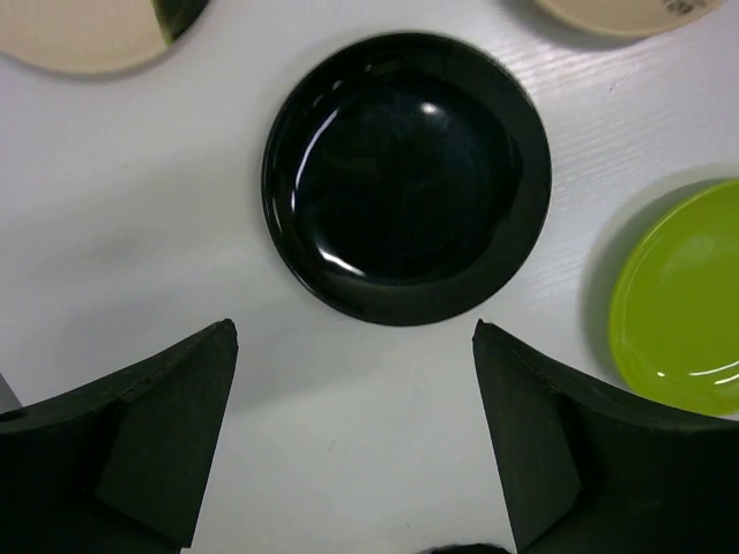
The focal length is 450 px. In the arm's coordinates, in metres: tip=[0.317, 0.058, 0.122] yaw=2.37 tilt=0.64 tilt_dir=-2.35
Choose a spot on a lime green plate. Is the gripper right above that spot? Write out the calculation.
Lime green plate: pixel (673, 331)
Spot straight below the gripper: (359, 264)
Error right in the picture ≈ 0.193 m
Error up in the picture ≈ -0.047 m
Picture right, in the arm's axes = (cos(yaw), sin(yaw)) = (cos(2.37), sin(2.37)) = (-0.717, 0.697)
Picture up, in the arm's axes = (-sin(yaw), cos(yaw)) = (-0.697, -0.717)
Move = error right * picture right + error up * picture up = 0.193 * (-0.717, 0.697) + (-0.047) * (-0.697, -0.717) = (-0.106, 0.168) m
Goal = tip + move = (0.317, 0.058) + (-0.106, 0.168) = (0.211, 0.226) m
Distance to move = sqrt((-0.106)^2 + 0.168^2) = 0.199 m
Lined up (within 0.02 m)? 0.199 >= 0.02, so no
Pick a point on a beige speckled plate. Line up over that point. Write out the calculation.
Beige speckled plate: pixel (58, 35)
Spot straight below the gripper: (359, 264)
Error right in the picture ≈ -0.145 m
Error up in the picture ≈ 0.119 m
Picture right, in the arm's axes = (cos(yaw), sin(yaw)) = (cos(2.37), sin(2.37)) = (-0.717, 0.697)
Picture up, in the arm's axes = (-sin(yaw), cos(yaw)) = (-0.697, -0.717)
Move = error right * picture right + error up * picture up = -0.145 * (-0.717, 0.697) + 0.119 * (-0.697, -0.717) = (0.021, -0.186) m
Goal = tip + move = (0.317, 0.058) + (0.021, -0.186) = (0.338, -0.128) m
Distance to move = sqrt(0.021^2 + (-0.186)^2) = 0.187 m
Lined up before moving (within 0.02 m)? 0.187 >= 0.02, so no
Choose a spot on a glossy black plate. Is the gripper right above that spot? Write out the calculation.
Glossy black plate: pixel (407, 172)
Spot straight below the gripper: (359, 264)
Error right in the picture ≈ 0.026 m
Error up in the picture ≈ 0.051 m
Picture right, in the arm's axes = (cos(yaw), sin(yaw)) = (cos(2.37), sin(2.37)) = (-0.717, 0.697)
Picture up, in the arm's axes = (-sin(yaw), cos(yaw)) = (-0.697, -0.717)
Move = error right * picture right + error up * picture up = 0.026 * (-0.717, 0.697) + 0.051 * (-0.697, -0.717) = (-0.054, -0.018) m
Goal = tip + move = (0.317, 0.058) + (-0.054, -0.018) = (0.263, 0.040) m
Distance to move = sqrt((-0.054)^2 + (-0.018)^2) = 0.057 m
Lined up (within 0.02 m)? 0.057 >= 0.02, so no
